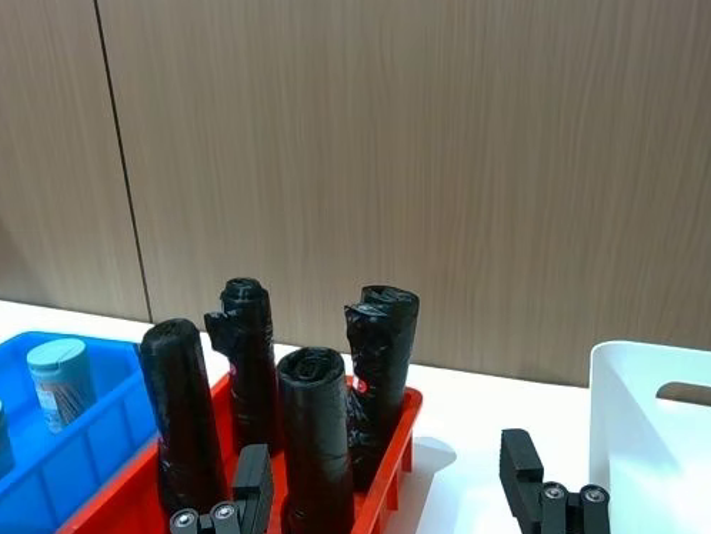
### Depth estimate for the spot at (x=326, y=509), please. In mm, please. No need to be exact.
350 mm.

### Is the camera closer to the spot at (x=339, y=516) than to the spot at (x=389, y=404)?
Yes.

### closest to cam between the spot at (x=256, y=60) and the spot at (x=4, y=156)?
The spot at (x=256, y=60).

### How far does the camera sit from the spot at (x=650, y=223), in mm? No need to be exact.
515 mm.

### What is the distance between the camera and the spot at (x=140, y=177), in mm? No need to be exact.
696 mm.

### How far is the spot at (x=4, y=156) to the spot at (x=389, y=404), in mm? No need to be exact.
635 mm.

### How far is the spot at (x=339, y=516) to the spot at (x=140, y=177), in mm? No need to be exact.
501 mm.

